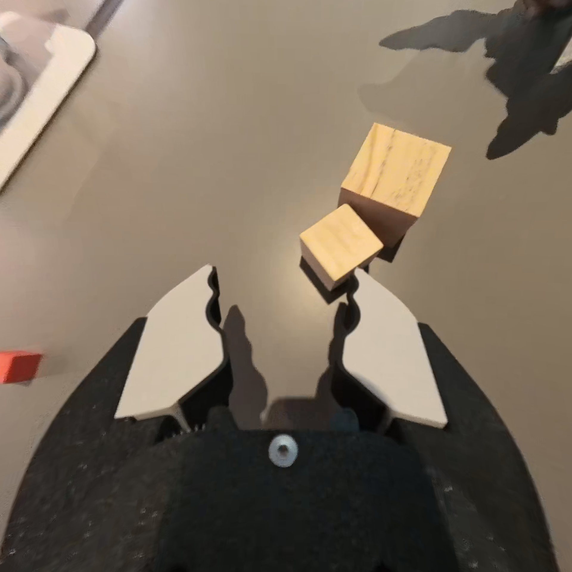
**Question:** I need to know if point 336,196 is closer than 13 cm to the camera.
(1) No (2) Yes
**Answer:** 1

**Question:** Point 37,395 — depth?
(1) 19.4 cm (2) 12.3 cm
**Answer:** 1

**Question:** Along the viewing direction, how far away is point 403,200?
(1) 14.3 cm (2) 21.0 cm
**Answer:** 1

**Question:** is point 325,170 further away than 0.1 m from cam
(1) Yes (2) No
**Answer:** 1

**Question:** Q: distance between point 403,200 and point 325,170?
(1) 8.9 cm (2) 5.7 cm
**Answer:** 1

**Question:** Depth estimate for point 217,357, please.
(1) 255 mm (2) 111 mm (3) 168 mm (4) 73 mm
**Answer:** 4

